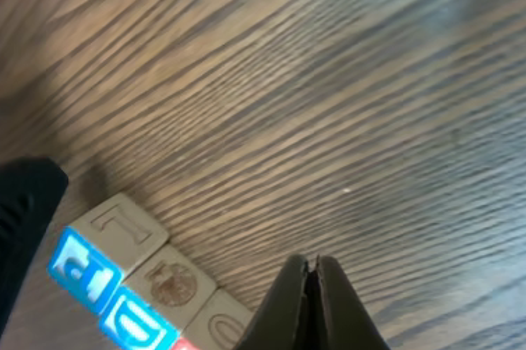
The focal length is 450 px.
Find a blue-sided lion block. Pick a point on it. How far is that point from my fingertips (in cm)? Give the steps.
Where the fingertips would meet: at (308, 281), depth ≈ 9.5 cm
Blue-sided lion block: at (110, 240), depth ≈ 17.8 cm
Forward = object depth - fingertip depth = 17.8 - 9.5 = 8.3 cm
Right of the fingertips ≈ -7.8 cm
Down from the fingertips ≈ 1.5 cm
Distance = √(forward² + right² + down²) = √(8.3² + (-7.8)² + 1.5²) = 11.5 cm
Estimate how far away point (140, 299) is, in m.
0.171
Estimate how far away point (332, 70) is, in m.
0.151
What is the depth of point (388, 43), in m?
0.143
